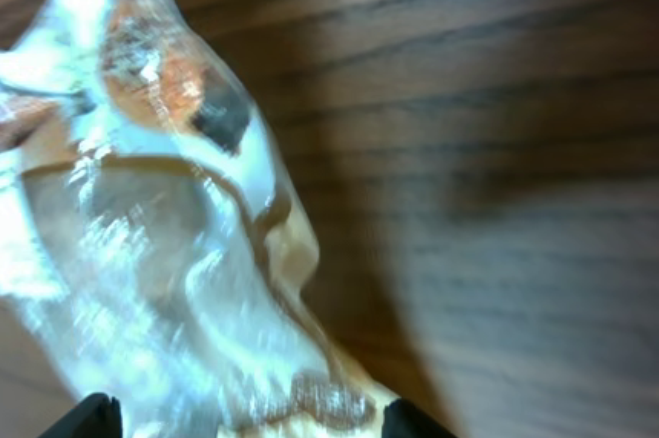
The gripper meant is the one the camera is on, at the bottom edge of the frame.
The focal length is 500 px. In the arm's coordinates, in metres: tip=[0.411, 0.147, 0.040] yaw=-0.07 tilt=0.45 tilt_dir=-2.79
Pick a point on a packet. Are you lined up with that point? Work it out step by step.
Packet: at (80, 143)
Going straight down, the gripper lands at: (317, 317)
Error right in the picture ≈ -0.056 m
Error up in the picture ≈ 0.037 m
Picture right, in the arm's axes = (cos(yaw), sin(yaw)) = (cos(-0.07), sin(-0.07)) = (0.998, -0.070)
Picture up, in the arm's axes = (-sin(yaw), cos(yaw)) = (0.070, 0.998)
Move = error right × picture right + error up × picture up = -0.056 × (0.998, -0.070) + 0.037 × (0.070, 0.998) = (-0.053, 0.041) m
Target = tip + move = (0.411, 0.147) + (-0.053, 0.041) = (0.358, 0.188) m
Distance to move = √((-0.053)² + 0.041²) = 0.067 m
Lined up (within 0.02 m)? 0.067 ≥ 0.02, so no
